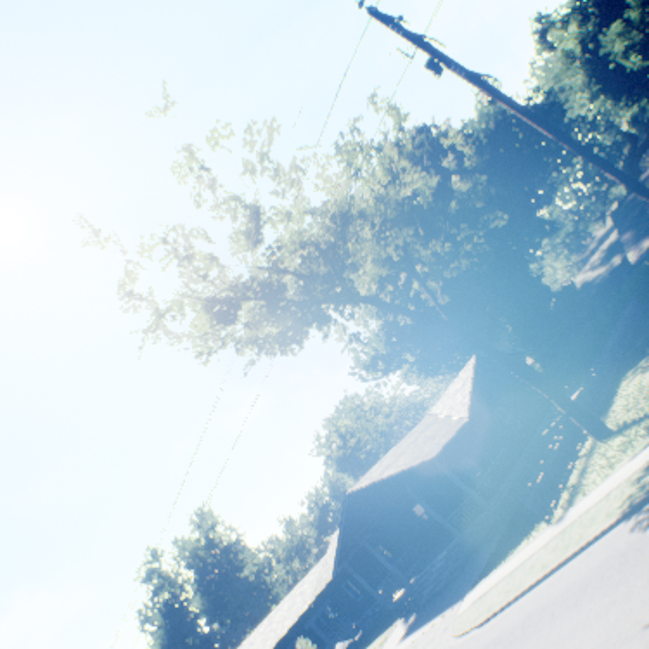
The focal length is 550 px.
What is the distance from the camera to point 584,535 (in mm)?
13867

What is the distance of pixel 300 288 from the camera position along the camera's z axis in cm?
2448

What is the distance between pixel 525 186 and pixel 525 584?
4207 centimetres

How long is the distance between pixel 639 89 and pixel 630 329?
2897 centimetres

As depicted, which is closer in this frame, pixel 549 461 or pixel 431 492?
pixel 549 461

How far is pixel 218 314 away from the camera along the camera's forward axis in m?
23.7

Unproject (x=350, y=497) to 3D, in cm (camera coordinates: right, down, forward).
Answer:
(147, 948, 2915)

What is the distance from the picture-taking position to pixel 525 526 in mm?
20839

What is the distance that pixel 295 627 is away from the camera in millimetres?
45751

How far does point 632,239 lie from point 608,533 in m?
15.1

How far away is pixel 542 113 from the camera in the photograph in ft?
166

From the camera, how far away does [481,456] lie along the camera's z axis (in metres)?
29.7

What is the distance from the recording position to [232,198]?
18.6 m

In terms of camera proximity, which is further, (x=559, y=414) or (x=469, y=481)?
(x=559, y=414)

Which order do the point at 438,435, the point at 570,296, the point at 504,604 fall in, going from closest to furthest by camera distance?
the point at 504,604 → the point at 438,435 → the point at 570,296

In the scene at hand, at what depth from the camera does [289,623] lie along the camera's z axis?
44942 mm

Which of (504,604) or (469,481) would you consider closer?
(504,604)

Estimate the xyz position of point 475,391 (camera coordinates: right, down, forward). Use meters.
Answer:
(8.87, 4.06, 31.75)

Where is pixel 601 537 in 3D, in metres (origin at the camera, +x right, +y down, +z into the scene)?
(6.95, 5.35, 13.08)

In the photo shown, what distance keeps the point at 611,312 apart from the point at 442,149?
19139 millimetres

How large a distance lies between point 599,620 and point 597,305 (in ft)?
145

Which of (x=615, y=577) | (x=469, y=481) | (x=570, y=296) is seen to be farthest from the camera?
(x=570, y=296)

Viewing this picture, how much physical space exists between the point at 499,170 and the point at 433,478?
3230 centimetres
